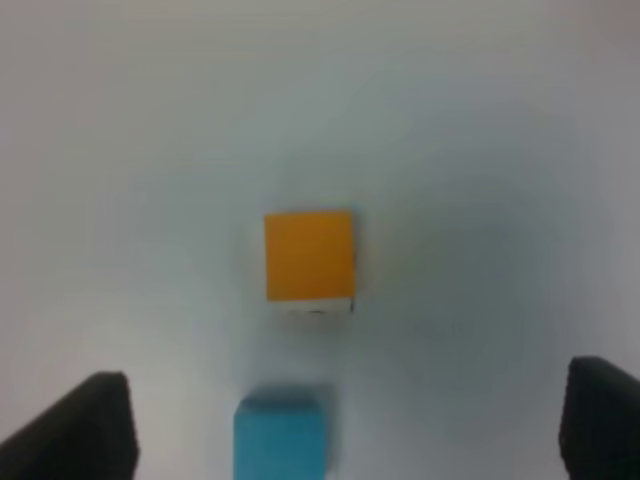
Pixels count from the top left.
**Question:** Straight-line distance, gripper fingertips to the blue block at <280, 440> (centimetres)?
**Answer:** 16.0 centimetres

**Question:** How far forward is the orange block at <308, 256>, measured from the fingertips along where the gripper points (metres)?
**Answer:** 0.152 metres

